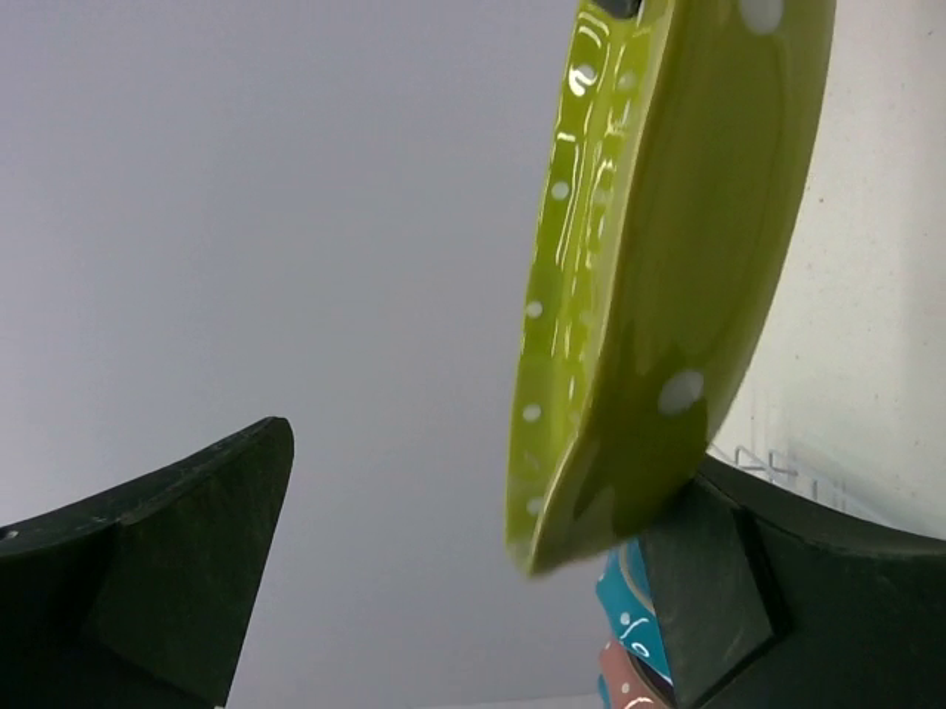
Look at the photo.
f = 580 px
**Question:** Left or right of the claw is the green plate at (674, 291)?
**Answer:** Going by the photo, right.

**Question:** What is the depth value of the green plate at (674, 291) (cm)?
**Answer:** 7.9 centimeters or so.

